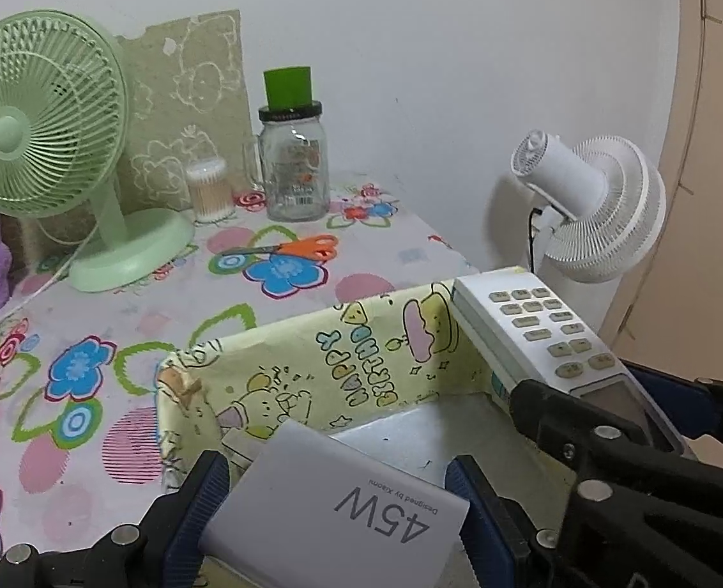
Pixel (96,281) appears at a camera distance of 36.7 cm.
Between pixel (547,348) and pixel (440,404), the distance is 11.9 cm.
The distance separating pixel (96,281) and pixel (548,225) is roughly 67.2 cm.
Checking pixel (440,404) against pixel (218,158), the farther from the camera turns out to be pixel (218,158).
